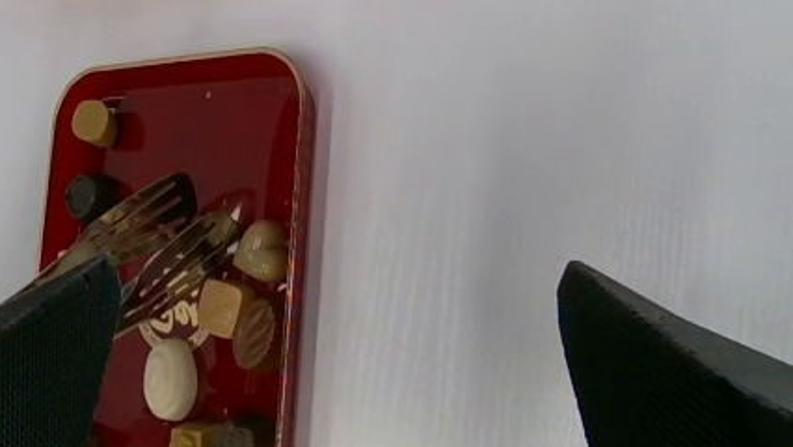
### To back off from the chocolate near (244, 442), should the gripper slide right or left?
Right.

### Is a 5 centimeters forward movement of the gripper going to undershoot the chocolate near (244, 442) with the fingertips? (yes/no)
No.

